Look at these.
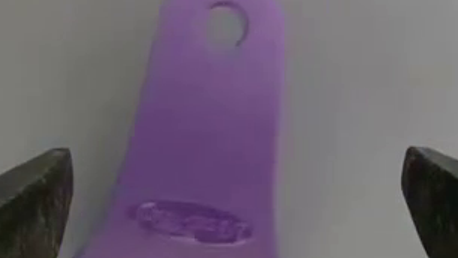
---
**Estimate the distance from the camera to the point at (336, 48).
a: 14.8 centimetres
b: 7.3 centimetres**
a

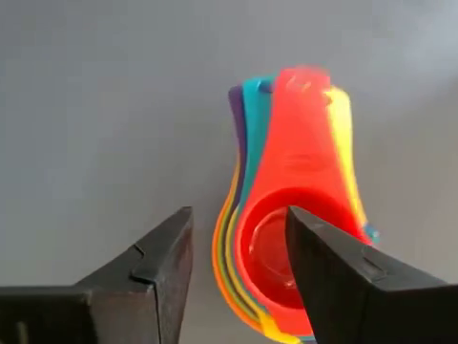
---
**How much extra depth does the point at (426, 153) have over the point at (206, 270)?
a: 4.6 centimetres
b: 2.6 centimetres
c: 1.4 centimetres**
a

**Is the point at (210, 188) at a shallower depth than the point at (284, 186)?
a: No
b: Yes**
a

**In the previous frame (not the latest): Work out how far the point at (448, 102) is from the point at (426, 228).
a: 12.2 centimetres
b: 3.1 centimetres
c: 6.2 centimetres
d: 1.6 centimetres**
c

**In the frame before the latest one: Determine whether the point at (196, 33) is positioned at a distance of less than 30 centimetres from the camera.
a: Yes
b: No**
a

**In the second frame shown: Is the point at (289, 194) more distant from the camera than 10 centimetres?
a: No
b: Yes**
b

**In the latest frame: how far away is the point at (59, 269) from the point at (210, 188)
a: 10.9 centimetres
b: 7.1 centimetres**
a

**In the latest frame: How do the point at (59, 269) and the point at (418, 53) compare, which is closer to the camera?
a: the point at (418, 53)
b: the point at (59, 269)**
b

